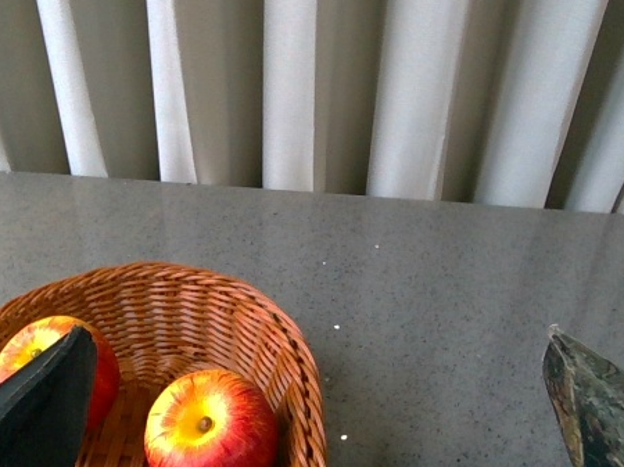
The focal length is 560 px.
Horizontally, the wicker basket near 174,320 is offset from the gripper to the left.
The wicker basket near 174,320 is at a depth of 41.2 cm.
